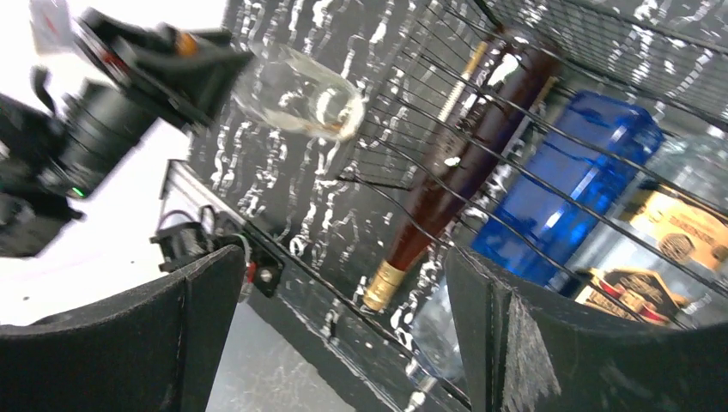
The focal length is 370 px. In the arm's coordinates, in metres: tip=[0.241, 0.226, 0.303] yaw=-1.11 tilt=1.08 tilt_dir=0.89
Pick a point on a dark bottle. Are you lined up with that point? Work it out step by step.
Dark bottle: pixel (524, 66)
Spot straight below the gripper: (507, 241)
Offset right in the image ≈ 0.017 m
Offset up in the image ≈ 0.152 m
Image right, in the arm's axes = (cos(yaw), sin(yaw)) = (cos(-1.11), sin(-1.11)) = (0.445, -0.896)
Image up, in the arm's axes = (-sin(yaw), cos(yaw)) = (0.896, 0.445)
Move = offset right * image right + offset up * image up = 0.017 * (0.445, -0.896) + 0.152 * (0.896, 0.445) = (0.144, 0.052) m
Goal = tip + move = (0.241, 0.226) + (0.144, 0.052) = (0.385, 0.278) m
Length of the move = sqrt(0.144^2 + 0.052^2) = 0.153 m
Lined up (within 0.02 m)? 0.153 >= 0.02, so no
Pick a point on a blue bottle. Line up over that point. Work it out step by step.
Blue bottle: pixel (608, 122)
Spot straight below the gripper: (507, 241)
Offset right in the image ≈ 0.078 m
Offset up in the image ≈ 0.091 m
Image right, in the arm's axes = (cos(yaw), sin(yaw)) = (cos(-1.11), sin(-1.11)) = (0.445, -0.896)
Image up, in the arm's axes = (-sin(yaw), cos(yaw)) = (0.896, 0.445)
Move = offset right * image right + offset up * image up = 0.078 * (0.445, -0.896) + 0.091 * (0.896, 0.445) = (0.116, -0.029) m
Goal = tip + move = (0.241, 0.226) + (0.116, -0.029) = (0.357, 0.197) m
Length of the move = sqrt(0.116^2 + (-0.029)^2) = 0.120 m
Lined up before the move (within 0.02 m)? 0.120 >= 0.02, so no
